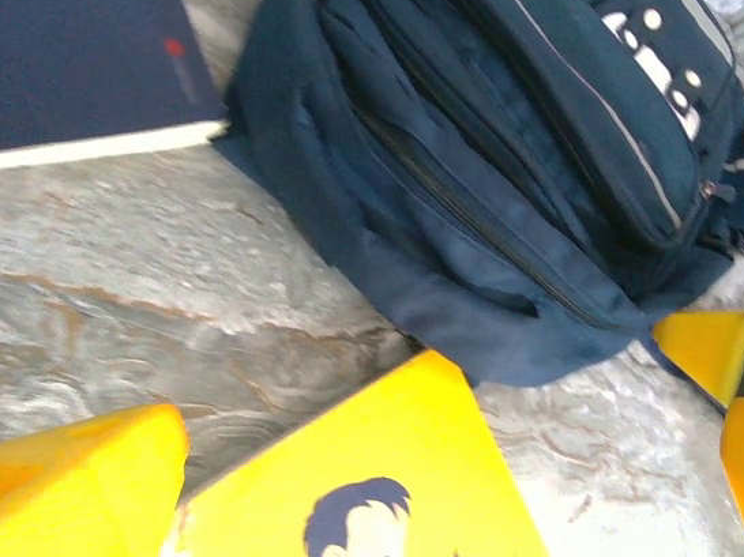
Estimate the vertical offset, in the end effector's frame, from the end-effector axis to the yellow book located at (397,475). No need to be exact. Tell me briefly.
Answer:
Go 12 cm down.
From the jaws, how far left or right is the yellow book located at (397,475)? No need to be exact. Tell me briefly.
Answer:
2 cm left, approximately.
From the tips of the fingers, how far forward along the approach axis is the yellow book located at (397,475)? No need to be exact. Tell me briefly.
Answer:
9 cm more.
